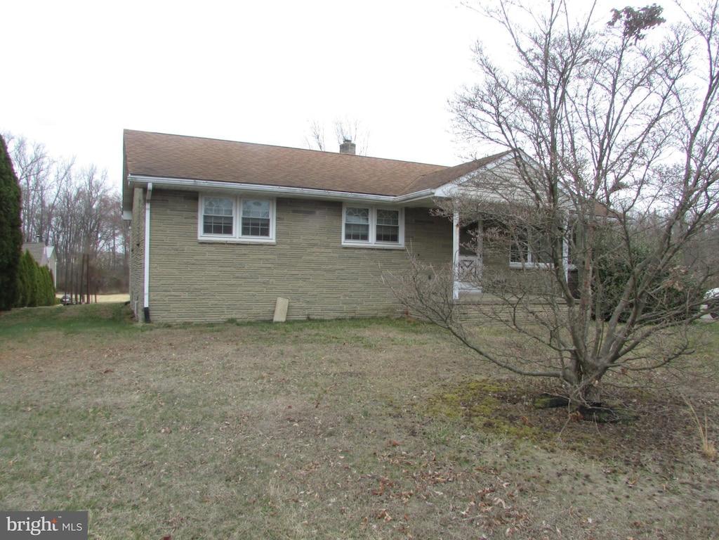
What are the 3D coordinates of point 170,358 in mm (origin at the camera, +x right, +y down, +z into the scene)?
(-2851, 1328, 7371)

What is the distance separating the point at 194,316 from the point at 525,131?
27.7 ft

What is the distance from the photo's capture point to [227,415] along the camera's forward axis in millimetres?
4781

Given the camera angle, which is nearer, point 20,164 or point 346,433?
point 346,433

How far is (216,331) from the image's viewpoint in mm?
9930

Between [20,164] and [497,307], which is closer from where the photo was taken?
[497,307]

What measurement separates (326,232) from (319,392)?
280 inches

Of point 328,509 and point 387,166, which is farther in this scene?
point 387,166

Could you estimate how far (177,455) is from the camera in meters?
3.87

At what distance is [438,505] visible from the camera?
10.5 ft

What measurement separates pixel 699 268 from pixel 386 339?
5.84 m

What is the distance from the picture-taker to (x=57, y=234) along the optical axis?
1735 inches

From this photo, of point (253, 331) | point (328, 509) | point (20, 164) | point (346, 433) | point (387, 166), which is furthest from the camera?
point (20, 164)

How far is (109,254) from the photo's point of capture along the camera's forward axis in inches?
1813

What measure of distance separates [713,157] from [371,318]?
9.14 m

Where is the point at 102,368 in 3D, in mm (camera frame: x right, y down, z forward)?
(-3550, 1351, 6750)

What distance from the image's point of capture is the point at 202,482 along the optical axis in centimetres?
344

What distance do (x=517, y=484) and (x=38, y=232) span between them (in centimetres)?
4914

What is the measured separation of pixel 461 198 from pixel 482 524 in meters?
3.49

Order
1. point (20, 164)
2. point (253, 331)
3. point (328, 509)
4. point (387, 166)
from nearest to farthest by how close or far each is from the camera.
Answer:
point (328, 509), point (253, 331), point (387, 166), point (20, 164)

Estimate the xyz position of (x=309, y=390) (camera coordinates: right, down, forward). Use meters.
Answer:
(-0.57, 1.39, 5.66)

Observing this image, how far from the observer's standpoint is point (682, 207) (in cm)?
393

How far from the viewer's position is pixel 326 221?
12.3m
